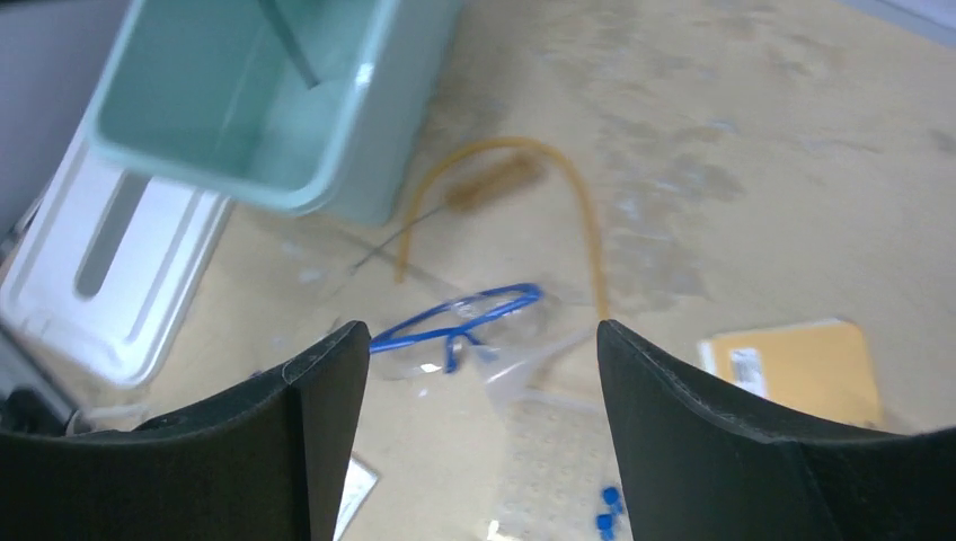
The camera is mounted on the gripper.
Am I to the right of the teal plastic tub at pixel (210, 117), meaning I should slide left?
yes
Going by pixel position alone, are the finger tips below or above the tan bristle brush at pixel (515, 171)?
below
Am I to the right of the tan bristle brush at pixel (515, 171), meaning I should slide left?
no
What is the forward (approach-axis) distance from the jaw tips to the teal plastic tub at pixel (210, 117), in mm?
about 305 millimetres
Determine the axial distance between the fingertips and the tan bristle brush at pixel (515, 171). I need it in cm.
about 26.4 centimetres
